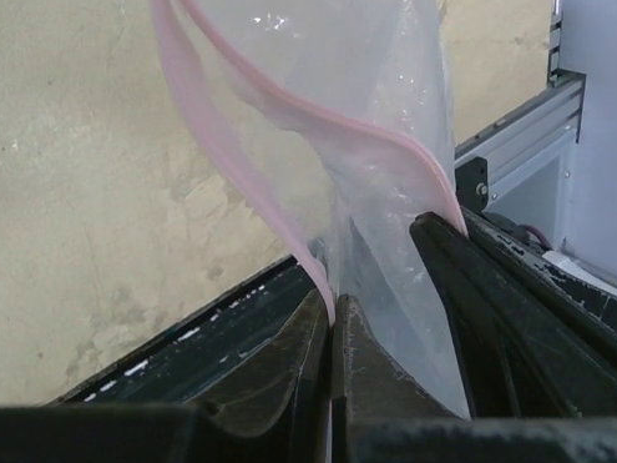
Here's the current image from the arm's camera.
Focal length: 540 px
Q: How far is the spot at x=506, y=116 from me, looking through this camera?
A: 58.9 cm
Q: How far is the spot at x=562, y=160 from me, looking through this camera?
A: 69.2 cm
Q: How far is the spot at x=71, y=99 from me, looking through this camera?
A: 32.6 cm
